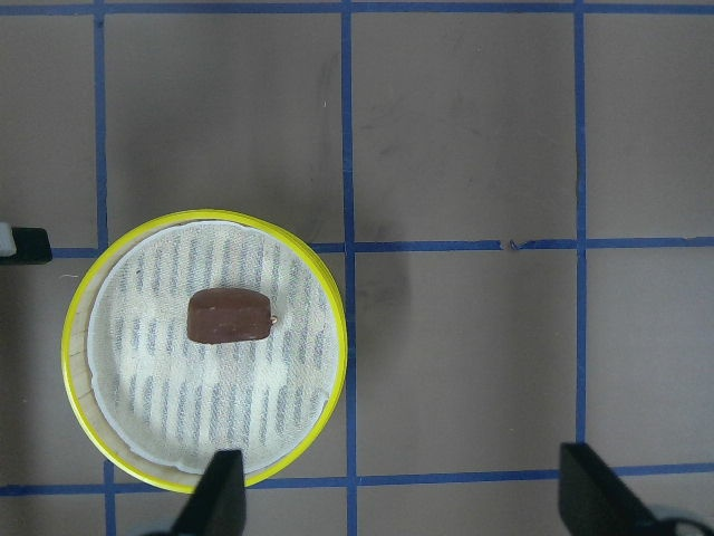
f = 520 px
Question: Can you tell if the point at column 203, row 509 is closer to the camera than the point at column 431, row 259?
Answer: yes

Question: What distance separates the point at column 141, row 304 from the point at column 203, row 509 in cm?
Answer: 34.9 centimeters

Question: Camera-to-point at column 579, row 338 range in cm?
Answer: 53.2 centimeters

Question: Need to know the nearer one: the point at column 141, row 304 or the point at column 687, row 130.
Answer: the point at column 141, row 304

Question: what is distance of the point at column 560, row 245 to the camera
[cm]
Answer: 52.8 centimeters

